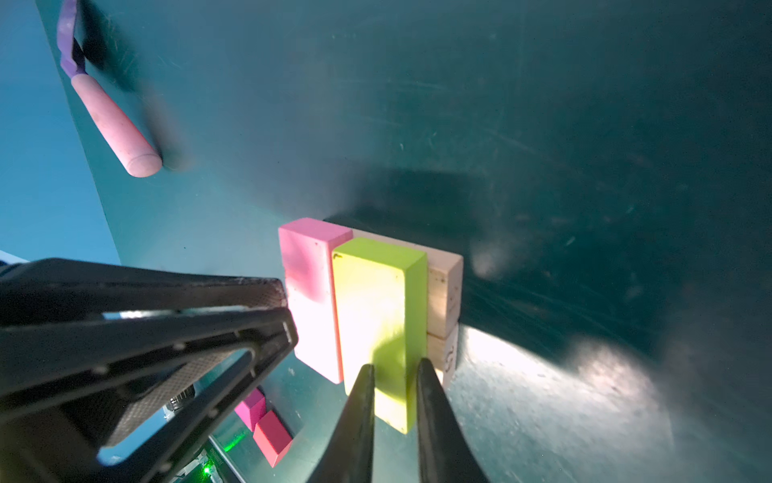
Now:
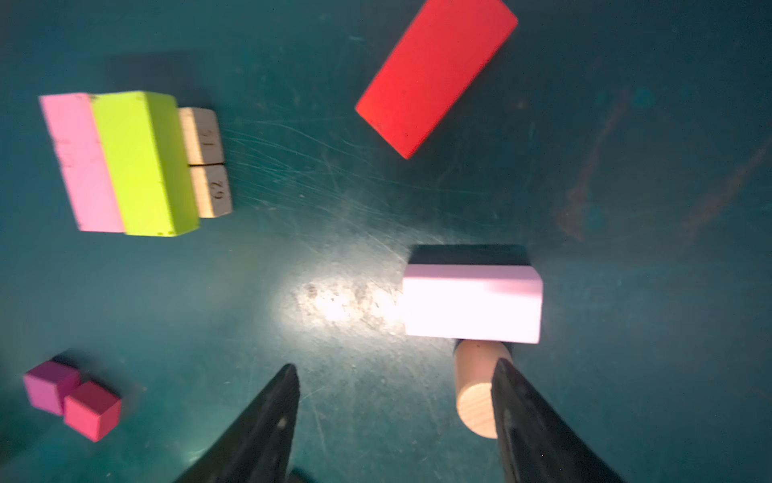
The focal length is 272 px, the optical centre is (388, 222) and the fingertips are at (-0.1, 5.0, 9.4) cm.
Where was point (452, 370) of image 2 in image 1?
out of view
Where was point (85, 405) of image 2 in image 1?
[268, 439]
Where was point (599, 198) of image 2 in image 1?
out of view
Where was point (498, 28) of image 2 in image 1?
out of view
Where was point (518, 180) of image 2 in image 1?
out of view
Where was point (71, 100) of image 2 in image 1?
[311, 244]
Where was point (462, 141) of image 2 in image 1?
out of view
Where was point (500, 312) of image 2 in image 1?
out of view
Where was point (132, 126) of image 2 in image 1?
[378, 301]
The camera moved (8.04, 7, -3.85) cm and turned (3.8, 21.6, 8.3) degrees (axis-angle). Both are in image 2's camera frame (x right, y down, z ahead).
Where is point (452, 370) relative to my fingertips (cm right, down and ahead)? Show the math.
Match in image 1: out of view, so can't triangulate
Depth ≈ 15.0 cm
Right of the camera ≈ 3.6 cm
Down from the camera ≈ 7.7 cm
From the fingertips = (right, down, depth) − fingertips = (3.6, 7.7, 15.0) − (-0.1, 5.0, 9.4) = (3.7, 2.7, 5.6) cm
Is that point where the fingertips would close? no
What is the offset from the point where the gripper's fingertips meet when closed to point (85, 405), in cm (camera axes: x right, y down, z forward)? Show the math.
Match in image 1: (268, 439)
Lens distortion: small
Without the rotation = (268, 439) rotated by (-3.8, -21.6, -8.3) degrees = (149, 569)
Shift in y = 569 − 405 = 164 px
Pixels from centre = 569 − 222 = 347 px
Depth = (focal length × move down − pixels from centre × move ahead) ÷ shift = (272 × 7 − 347 × (-3.85)) ÷ 164 = (1904 − (-1335.95)) ÷ 164 = 3239.95 ÷ 164 = 19.8 cm
Right of the camera ≈ -22.1 cm
Down from the camera ≈ 12.6 cm
From the fingertips = (right, down, depth) − fingertips = (-22.1, 12.6, 19.8) − (-0.1, 5.0, 9.4) = (-22.0, 7.6, 10.4) cm
Is that point where the fingertips would close? no
